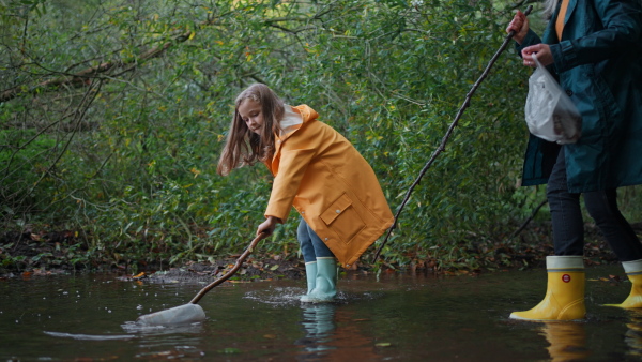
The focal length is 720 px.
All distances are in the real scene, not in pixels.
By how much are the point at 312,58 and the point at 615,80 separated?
11.0ft

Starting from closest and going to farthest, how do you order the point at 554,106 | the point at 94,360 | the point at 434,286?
the point at 94,360 < the point at 554,106 < the point at 434,286

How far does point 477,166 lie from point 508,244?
1.56 meters

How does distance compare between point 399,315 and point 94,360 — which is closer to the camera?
point 94,360

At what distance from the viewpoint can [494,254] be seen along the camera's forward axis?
6.92 meters

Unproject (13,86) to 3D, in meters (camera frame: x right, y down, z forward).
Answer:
(-3.30, -1.02, 7.71)

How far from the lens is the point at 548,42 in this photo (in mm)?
3648

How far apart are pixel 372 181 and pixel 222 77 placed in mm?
3192

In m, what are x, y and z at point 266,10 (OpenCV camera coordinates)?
(-0.54, -1.69, 7.12)

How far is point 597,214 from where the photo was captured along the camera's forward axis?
3570 millimetres

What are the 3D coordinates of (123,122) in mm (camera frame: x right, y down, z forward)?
(-2143, -633, 7801)

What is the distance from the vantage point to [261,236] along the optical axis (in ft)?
13.3

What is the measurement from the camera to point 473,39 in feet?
18.8

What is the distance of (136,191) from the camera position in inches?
306

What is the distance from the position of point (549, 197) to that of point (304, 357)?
155 centimetres

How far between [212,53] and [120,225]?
1.92 meters

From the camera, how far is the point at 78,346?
2959 mm

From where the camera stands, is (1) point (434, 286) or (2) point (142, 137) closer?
(1) point (434, 286)

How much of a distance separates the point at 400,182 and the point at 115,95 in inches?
165

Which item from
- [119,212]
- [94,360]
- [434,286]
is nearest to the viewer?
[94,360]

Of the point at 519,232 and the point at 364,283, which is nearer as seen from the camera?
the point at 364,283

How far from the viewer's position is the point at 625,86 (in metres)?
3.45

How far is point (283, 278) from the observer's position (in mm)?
6004
